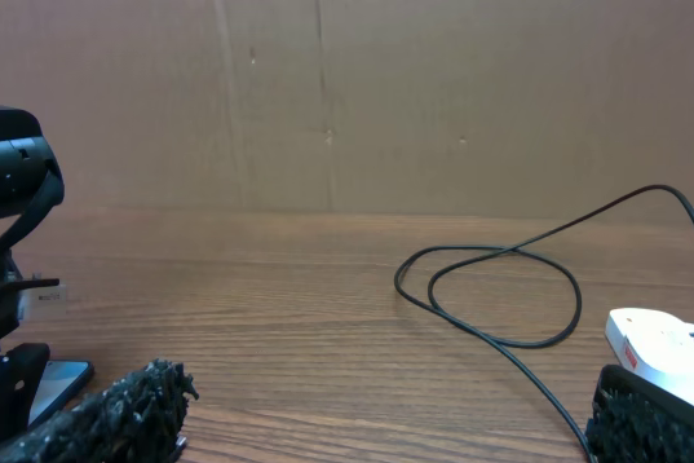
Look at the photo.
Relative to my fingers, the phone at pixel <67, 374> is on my left.
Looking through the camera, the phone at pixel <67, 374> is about 0.336m away.
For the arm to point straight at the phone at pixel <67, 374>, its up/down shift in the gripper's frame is 0.174m down.
